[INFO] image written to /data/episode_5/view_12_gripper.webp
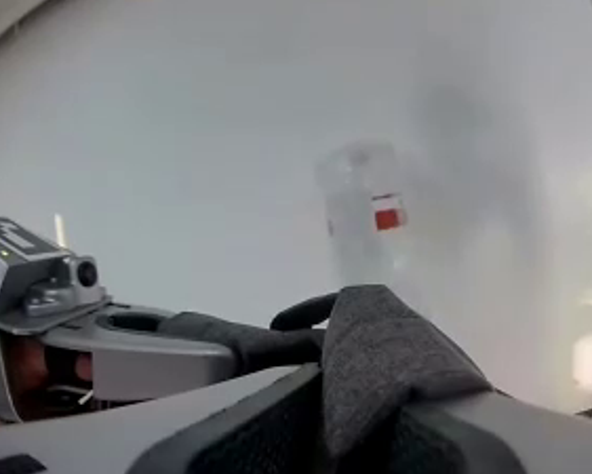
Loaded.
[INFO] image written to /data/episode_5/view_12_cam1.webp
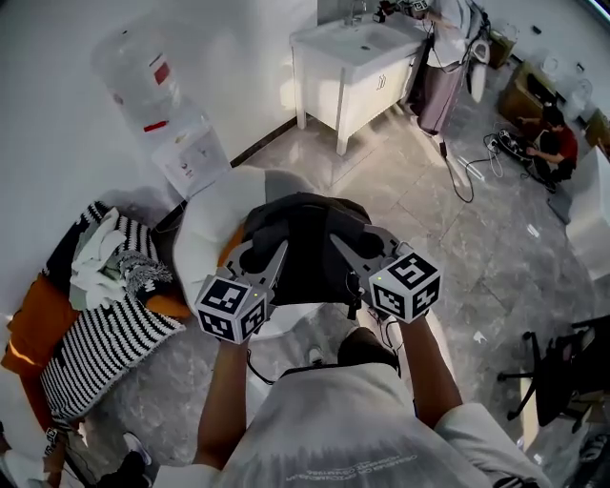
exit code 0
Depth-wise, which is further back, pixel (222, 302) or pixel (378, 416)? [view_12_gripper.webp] pixel (222, 302)
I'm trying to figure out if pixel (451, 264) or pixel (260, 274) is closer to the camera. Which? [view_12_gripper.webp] pixel (451, 264)
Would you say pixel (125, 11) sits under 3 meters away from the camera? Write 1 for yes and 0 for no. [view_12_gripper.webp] 1
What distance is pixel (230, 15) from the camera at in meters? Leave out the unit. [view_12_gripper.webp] 1.22
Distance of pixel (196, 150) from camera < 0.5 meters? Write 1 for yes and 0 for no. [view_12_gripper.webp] 0
